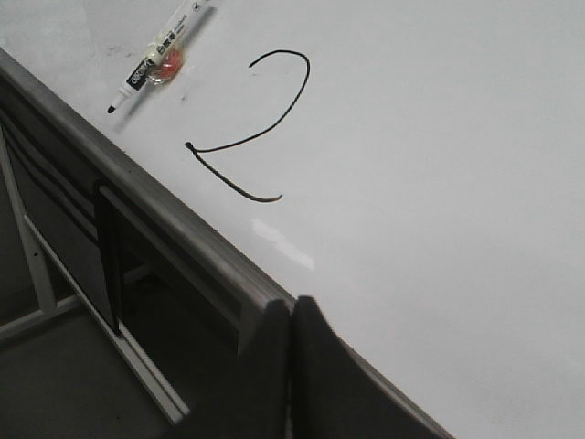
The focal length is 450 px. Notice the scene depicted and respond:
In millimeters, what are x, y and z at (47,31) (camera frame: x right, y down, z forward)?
(-296, -213, 539)

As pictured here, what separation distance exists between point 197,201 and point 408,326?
178 mm

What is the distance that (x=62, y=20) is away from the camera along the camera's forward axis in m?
0.532

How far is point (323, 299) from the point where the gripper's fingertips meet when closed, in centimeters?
15.0

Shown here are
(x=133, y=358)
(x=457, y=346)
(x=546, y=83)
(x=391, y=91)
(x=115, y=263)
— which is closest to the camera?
(x=457, y=346)

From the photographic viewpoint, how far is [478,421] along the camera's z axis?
212 millimetres

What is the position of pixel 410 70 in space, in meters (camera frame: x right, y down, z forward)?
(0.074, -0.090, 0.290)

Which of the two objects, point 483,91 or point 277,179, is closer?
point 483,91

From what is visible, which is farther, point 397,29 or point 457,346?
point 397,29

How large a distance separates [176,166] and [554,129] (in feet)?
0.857

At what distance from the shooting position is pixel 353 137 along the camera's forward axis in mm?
293

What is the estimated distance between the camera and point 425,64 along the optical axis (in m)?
0.287

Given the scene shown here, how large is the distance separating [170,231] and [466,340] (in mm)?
219

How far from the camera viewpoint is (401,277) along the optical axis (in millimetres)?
248

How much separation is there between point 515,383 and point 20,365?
4.253 feet

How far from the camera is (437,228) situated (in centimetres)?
24.9

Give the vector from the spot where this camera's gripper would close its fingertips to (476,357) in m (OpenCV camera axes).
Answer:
(0.087, 0.040, 0.103)

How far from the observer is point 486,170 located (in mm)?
248

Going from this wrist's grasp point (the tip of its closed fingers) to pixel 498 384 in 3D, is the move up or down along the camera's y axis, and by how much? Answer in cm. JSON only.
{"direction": "down", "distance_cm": 5.0}

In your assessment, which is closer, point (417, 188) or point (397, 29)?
point (417, 188)

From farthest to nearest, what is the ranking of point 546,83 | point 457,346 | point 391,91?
point 391,91, point 546,83, point 457,346

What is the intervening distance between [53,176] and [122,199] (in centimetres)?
26.5

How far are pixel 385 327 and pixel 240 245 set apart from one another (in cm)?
11.2

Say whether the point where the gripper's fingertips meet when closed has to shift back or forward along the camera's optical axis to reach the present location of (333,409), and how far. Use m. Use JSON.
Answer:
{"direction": "back", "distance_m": 0.050}

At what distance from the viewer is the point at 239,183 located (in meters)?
0.323

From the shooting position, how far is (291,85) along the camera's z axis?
33.2 cm

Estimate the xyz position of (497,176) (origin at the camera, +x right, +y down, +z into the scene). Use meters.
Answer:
(0.109, -0.018, 0.244)
